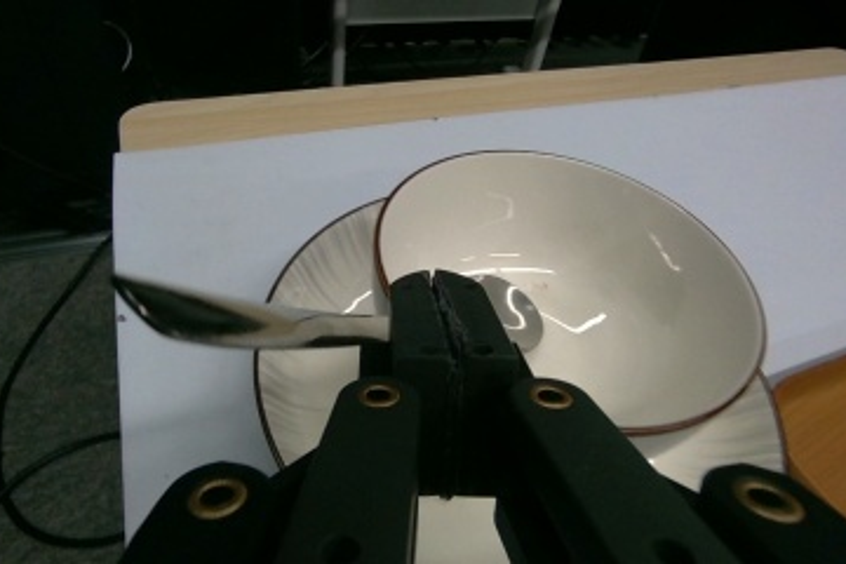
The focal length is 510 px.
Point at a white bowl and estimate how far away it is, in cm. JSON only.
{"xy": [534, 217], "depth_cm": 19.5}
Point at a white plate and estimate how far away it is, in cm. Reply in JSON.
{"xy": [327, 280], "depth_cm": 20.5}
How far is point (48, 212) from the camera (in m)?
1.124
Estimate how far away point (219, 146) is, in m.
0.296
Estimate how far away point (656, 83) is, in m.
0.468
